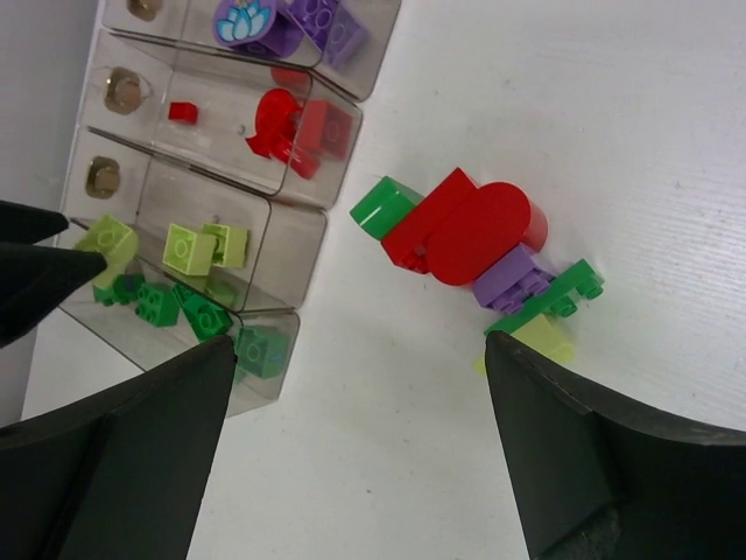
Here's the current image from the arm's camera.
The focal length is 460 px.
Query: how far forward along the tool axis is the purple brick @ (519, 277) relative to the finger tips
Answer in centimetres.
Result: Something like 6 cm.
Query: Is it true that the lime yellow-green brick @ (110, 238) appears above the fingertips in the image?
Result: Yes.
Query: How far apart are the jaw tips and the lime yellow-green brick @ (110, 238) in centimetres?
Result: About 26 cm from the lime yellow-green brick @ (110, 238).
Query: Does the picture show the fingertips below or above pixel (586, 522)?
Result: In the picture, the fingertips are above pixel (586, 522).
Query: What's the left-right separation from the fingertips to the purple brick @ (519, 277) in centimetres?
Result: Estimate: 7 cm right.
